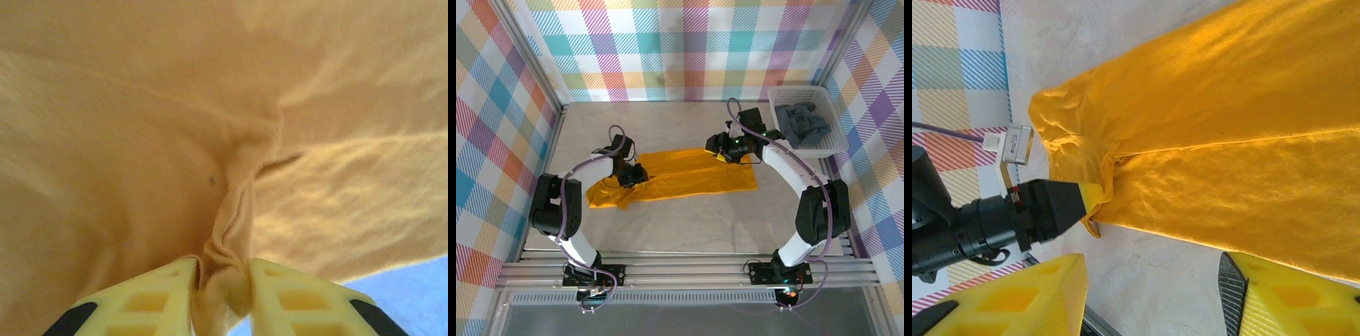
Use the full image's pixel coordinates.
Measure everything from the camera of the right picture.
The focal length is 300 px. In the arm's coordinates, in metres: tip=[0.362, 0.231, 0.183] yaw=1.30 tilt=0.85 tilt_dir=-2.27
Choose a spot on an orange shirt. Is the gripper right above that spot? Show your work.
Orange shirt: pixel (1249, 127)
Going straight down, the gripper lands at: (1323, 181)
Offset right in the image ≈ -0.055 m
Offset up in the image ≈ 0.038 m
Image right, in the arm's axes = (cos(yaw), sin(yaw)) = (cos(1.30), sin(1.30)) = (0.267, 0.964)
Image up, in the arm's axes = (-sin(yaw), cos(yaw)) = (-0.964, 0.267)
Move = offset right * image right + offset up * image up = -0.055 * (0.267, 0.964) + 0.038 * (-0.964, 0.267) = (-0.051, -0.043) m
Goal = tip + move = (0.362, 0.231) + (-0.051, -0.043) = (0.311, 0.188) m
Distance to move = sqrt((-0.051)^2 + (-0.043)^2) = 0.067 m
Lined up (within 0.02 m)? 0.067 >= 0.02, so no
